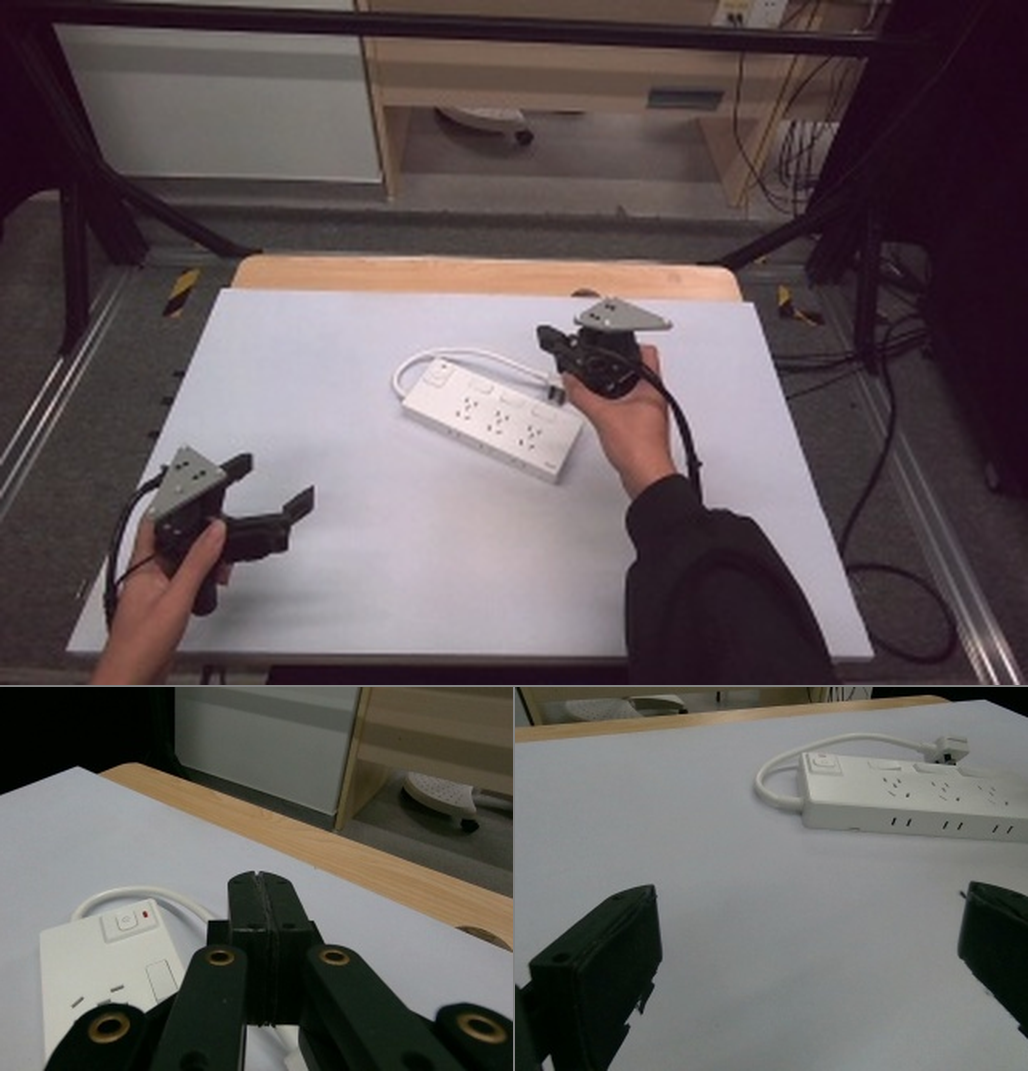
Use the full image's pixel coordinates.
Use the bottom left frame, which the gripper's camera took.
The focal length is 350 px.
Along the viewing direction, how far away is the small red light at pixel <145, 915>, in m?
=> The small red light at pixel <145, 915> sits 0.248 meters from the camera.
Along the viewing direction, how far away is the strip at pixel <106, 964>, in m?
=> The strip at pixel <106, 964> sits 0.216 meters from the camera.
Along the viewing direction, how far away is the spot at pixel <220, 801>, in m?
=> The spot at pixel <220, 801> sits 0.480 meters from the camera.
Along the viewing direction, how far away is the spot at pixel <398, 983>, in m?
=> The spot at pixel <398, 983> sits 0.247 meters from the camera.
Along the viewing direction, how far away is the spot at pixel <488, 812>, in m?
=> The spot at pixel <488, 812> sits 1.702 meters from the camera.
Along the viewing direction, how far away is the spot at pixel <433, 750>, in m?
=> The spot at pixel <433, 750> sits 1.209 meters from the camera.
